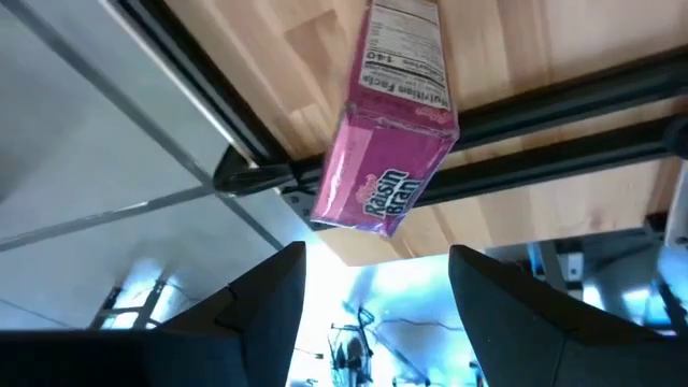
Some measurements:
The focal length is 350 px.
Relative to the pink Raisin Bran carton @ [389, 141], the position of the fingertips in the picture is lower.
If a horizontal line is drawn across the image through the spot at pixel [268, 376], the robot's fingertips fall above it.
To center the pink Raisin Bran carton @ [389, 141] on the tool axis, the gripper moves 0.5 cm right and 3.2 cm up.
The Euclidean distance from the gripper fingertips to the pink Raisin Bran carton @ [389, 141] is 4.1 cm.
